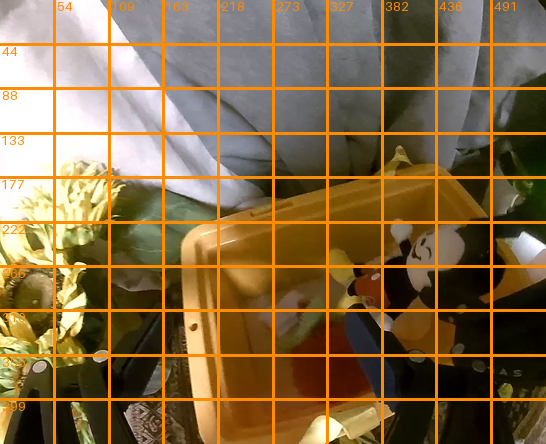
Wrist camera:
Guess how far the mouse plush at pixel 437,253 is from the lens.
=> 0.135 meters.
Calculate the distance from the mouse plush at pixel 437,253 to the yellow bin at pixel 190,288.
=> 0.185 meters.
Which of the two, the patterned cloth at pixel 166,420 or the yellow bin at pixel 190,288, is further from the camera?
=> The patterned cloth.
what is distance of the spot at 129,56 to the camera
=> 0.173 meters.
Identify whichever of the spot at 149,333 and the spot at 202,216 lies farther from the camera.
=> The spot at 202,216.
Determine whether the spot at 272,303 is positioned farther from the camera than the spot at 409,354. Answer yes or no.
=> Yes.
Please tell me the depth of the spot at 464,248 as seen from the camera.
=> 0.119 meters.
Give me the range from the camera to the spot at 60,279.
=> 0.110 meters.
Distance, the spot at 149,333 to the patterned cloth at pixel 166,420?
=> 0.264 meters.
